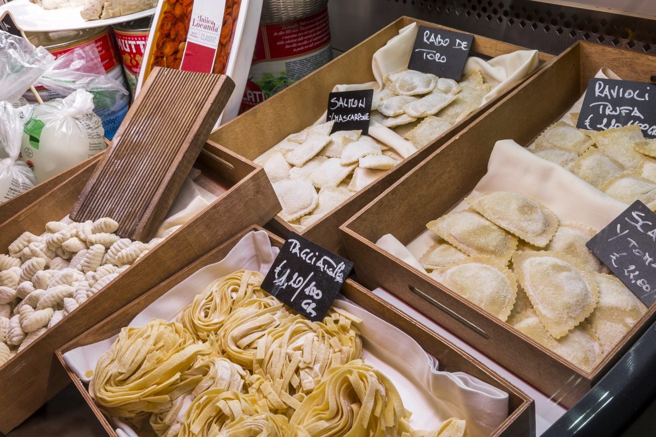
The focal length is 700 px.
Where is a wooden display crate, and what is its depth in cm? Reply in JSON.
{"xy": [315, 104], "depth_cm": 90.2}
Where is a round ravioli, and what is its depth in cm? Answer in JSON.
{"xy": [475, 235], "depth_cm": 68.5}
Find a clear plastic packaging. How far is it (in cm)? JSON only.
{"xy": [84, 78], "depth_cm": 86.6}
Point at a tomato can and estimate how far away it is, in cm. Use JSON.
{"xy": [107, 60], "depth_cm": 90.9}
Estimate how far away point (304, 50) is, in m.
0.903
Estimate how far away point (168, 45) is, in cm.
86.9
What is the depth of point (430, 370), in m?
0.570
